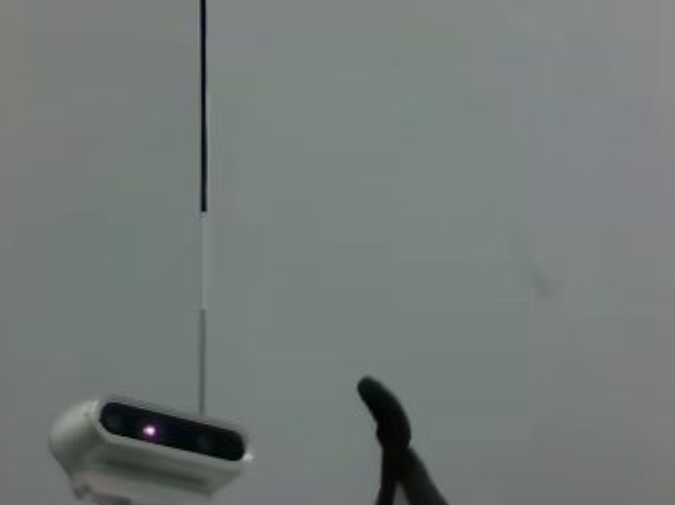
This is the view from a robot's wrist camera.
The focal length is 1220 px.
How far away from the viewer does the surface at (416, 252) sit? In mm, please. 821
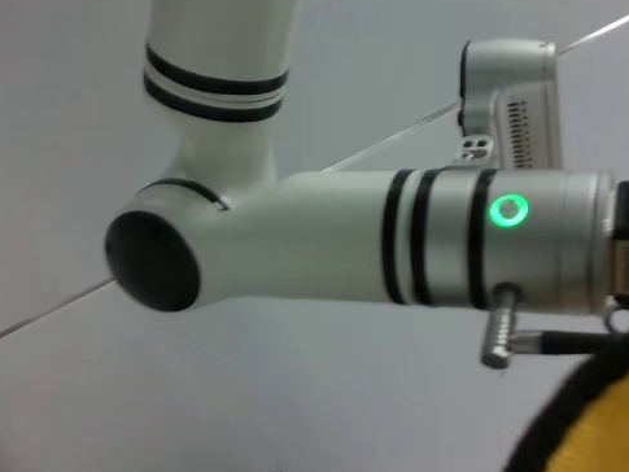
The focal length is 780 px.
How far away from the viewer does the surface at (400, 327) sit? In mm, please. 649
